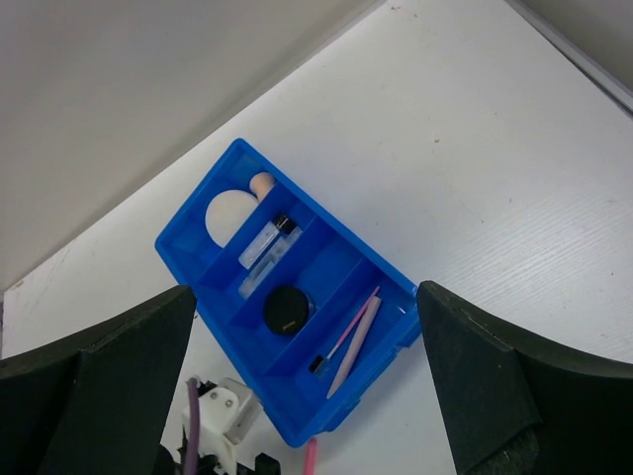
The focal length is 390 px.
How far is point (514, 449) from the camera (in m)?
0.075
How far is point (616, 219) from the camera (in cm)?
37.5
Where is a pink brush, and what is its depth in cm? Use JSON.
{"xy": [319, 361], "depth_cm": 46.4}
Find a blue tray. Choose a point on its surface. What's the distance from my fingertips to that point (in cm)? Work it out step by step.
Where the fingertips would meet: pixel (304, 291), depth: about 14.9 cm
Blue tray: pixel (330, 264), depth: about 49.7 cm
Ahead = object depth - fingertip depth = 49.7 - 14.9 = 34.8 cm
Right of the fingertips: about 2.1 cm
Down from the fingertips: about 1.2 cm
Distance = sqrt(ahead^2 + right^2 + down^2) = sqrt(34.8^2 + 2.1^2 + 1.2^2) = 34.9 cm
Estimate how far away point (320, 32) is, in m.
0.641
